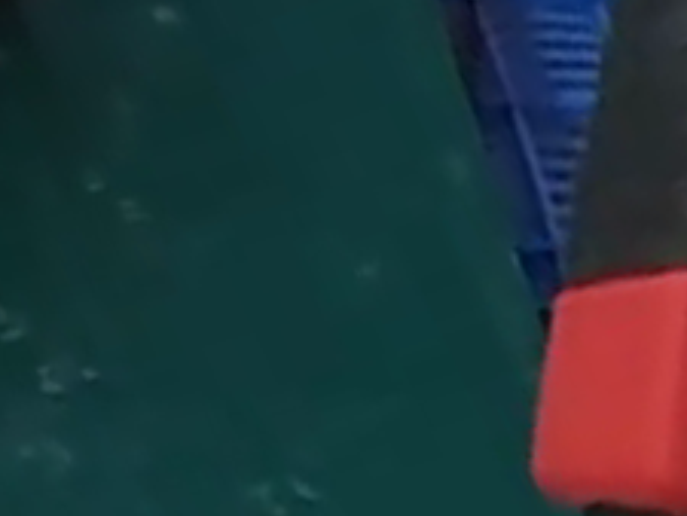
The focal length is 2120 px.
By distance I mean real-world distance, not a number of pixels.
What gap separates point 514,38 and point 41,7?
538mm

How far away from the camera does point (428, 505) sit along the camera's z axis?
37.7 centimetres

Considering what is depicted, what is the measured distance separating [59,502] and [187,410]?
0.108 feet

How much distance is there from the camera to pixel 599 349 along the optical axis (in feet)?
0.69

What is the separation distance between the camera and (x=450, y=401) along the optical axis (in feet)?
1.32

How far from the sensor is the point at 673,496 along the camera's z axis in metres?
0.20

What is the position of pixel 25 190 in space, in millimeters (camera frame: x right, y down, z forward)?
(-67, -14, 442)

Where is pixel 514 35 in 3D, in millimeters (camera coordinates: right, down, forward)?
(81, -106, 1026)

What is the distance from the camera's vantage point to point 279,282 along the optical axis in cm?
42.0

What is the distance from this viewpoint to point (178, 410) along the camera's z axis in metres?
0.39

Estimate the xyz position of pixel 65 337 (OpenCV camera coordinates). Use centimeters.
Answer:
(-5.3, 1.5, 40.1)

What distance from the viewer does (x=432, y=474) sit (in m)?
0.39

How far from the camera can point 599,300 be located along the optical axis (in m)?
0.21

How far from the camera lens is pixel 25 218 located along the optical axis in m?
0.43

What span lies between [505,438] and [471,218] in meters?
0.07
